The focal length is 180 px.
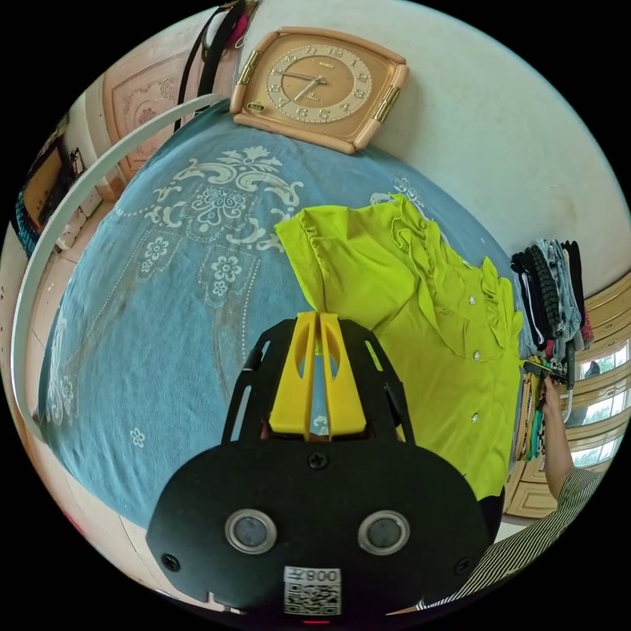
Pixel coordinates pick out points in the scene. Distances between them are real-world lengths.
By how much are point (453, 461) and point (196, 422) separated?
1.394ft

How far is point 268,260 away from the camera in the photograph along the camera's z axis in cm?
22.8

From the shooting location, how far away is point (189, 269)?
0.194 m

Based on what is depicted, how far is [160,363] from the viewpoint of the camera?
0.519 feet

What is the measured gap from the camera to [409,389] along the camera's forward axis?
0.770 feet

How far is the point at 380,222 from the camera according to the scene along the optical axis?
0.286m

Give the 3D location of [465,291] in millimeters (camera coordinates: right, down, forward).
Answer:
(342, -68, 345)

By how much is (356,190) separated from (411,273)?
20.8 cm

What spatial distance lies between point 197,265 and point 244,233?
3.02 inches

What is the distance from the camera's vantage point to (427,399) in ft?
0.797

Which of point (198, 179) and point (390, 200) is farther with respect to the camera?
point (390, 200)

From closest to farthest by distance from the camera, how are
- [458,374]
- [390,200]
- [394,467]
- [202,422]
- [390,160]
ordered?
[394,467] < [202,422] < [458,374] < [390,200] < [390,160]

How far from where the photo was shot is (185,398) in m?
0.159

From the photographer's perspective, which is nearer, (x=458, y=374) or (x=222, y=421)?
(x=222, y=421)

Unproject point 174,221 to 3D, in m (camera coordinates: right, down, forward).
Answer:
(-0.208, -0.144, 0.198)

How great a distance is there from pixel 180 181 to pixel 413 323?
0.452 metres

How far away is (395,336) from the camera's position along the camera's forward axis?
0.786 ft

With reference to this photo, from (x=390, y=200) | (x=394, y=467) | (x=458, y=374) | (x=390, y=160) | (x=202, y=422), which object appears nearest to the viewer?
(x=394, y=467)

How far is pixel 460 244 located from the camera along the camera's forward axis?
1.302 feet

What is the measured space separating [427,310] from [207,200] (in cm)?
38.5

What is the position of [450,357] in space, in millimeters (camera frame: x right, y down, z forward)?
(238, 65, 278)

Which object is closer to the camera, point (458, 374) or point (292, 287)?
point (292, 287)

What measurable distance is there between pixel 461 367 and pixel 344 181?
1.427ft
